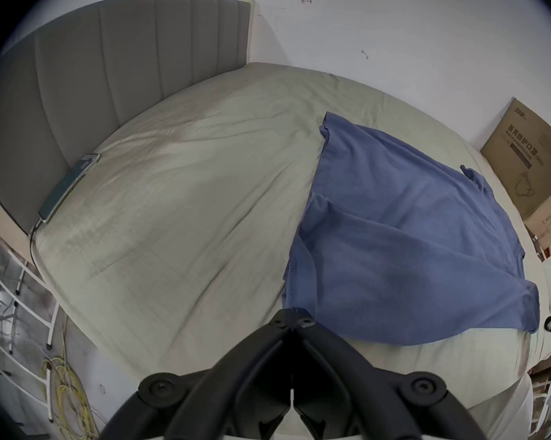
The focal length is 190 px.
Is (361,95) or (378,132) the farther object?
(361,95)

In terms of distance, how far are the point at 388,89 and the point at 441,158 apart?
630 mm

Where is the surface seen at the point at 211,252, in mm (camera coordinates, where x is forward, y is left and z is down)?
(171, 60, 30)

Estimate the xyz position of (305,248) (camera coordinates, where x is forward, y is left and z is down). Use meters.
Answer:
(0.175, -0.028, 0.027)

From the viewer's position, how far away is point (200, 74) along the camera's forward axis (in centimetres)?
51.9

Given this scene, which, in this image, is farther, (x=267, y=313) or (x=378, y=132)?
(x=378, y=132)

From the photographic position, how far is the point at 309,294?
0.146 metres

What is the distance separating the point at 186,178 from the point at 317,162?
18.2cm

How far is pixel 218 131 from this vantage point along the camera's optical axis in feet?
0.987

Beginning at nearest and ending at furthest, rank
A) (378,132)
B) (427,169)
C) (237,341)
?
(237,341) < (427,169) < (378,132)

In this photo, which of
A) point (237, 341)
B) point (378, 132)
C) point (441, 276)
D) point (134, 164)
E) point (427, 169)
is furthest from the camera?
point (378, 132)

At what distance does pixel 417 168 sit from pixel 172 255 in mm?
409

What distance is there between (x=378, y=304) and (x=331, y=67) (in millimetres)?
1064

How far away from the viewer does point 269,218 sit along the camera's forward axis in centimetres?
20.0

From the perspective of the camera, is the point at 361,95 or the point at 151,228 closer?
the point at 151,228

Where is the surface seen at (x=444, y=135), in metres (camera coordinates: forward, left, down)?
(0.544, -0.698, -0.377)

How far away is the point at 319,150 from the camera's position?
28.8 centimetres

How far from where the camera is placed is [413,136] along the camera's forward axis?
1.355ft

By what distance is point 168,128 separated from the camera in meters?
0.308

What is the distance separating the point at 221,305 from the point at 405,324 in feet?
0.563

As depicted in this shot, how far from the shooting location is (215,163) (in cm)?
24.9

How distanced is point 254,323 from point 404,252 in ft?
0.553

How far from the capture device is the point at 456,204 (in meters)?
0.246
